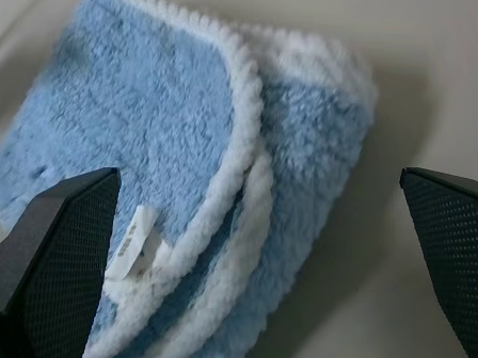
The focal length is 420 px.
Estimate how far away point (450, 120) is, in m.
0.12
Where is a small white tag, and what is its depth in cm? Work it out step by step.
Position in the image: (144, 216)
Endpoints: (114, 280), (150, 207)
Size in the image = √((150 − 114)² + (280 − 207)²) = 81 px
Actual size ≈ 2.5 cm
Depth = focal length × actual size / size in the image = 420 × 2.5 / 81 = 13.0 cm
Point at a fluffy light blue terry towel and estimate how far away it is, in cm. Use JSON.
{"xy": [233, 126], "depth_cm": 12.2}
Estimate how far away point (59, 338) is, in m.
0.07
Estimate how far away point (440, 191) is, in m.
0.09
